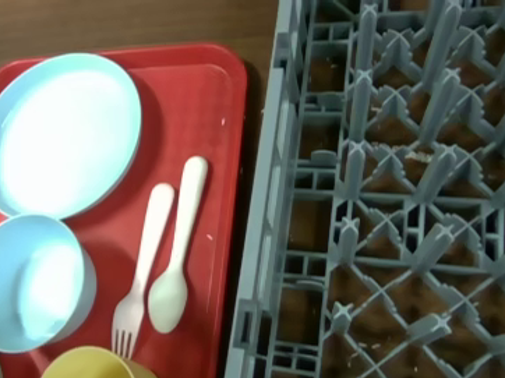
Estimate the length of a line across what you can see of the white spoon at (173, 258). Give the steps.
Actual size ≈ 15.6 cm
Endpoints: (161, 333), (190, 158)
Size in the image = √((190 − 161)² + (333 − 158)²) = 177 px
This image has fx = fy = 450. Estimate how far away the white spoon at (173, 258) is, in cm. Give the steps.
Distance = focal length × actual size ÷ size in the image = 450 × 15.6 ÷ 177 = 39.7 cm
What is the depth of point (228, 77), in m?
0.427
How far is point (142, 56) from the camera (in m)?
0.451
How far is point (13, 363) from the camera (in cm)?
40.9
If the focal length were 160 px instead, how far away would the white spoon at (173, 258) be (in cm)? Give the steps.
Distance = focal length × actual size ÷ size in the image = 160 × 15.6 ÷ 177 = 14.1 cm
